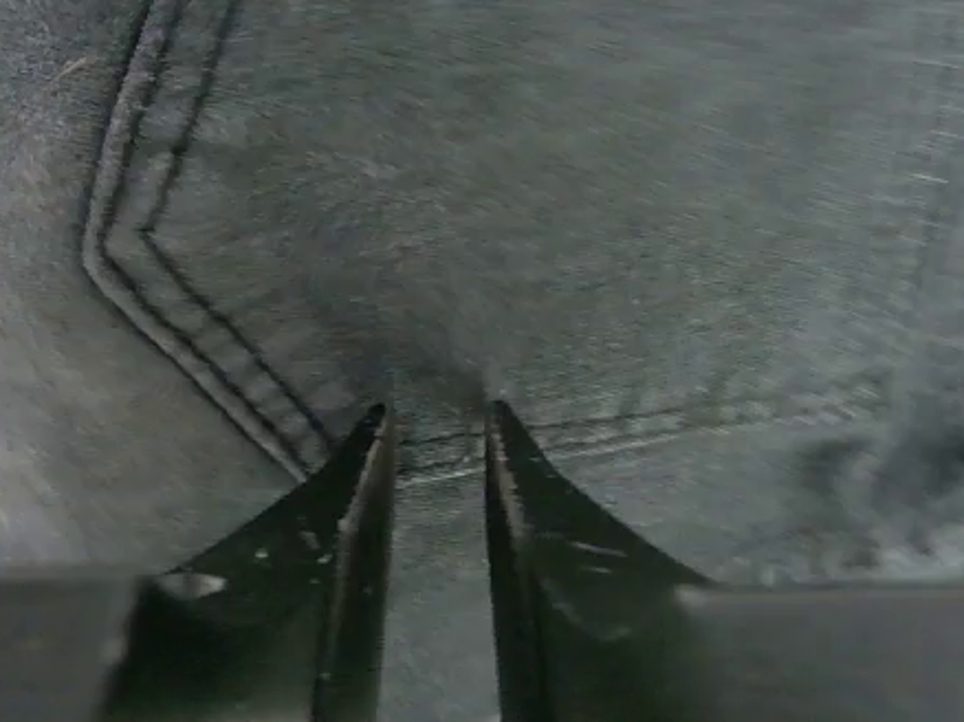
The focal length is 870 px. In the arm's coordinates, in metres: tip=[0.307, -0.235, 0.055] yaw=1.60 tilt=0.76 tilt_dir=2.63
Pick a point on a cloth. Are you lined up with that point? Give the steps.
Cloth: at (681, 117)
Going straight down, the gripper lands at: (415, 409)
Gap right in the image ≈ 0.044 m
Gap up in the image ≈ 0.051 m
Image right, in the arm's axes = (cos(yaw), sin(yaw)) = (cos(1.60), sin(1.60)) = (-0.029, 1.000)
Image up, in the arm's axes = (-sin(yaw), cos(yaw)) = (-1.000, -0.029)
Move = gap right · image right + gap up · image up = 0.044 · (-0.029, 1.000) + 0.051 · (-1.000, -0.029) = (-0.052, 0.043) m
Target = tip + move = (0.307, -0.235) + (-0.052, 0.043) = (0.255, -0.192) m
Distance to move = √((-0.052)² + 0.043²) = 0.067 m
Lined up (within 0.02 m)? 0.067 ≥ 0.02, so no
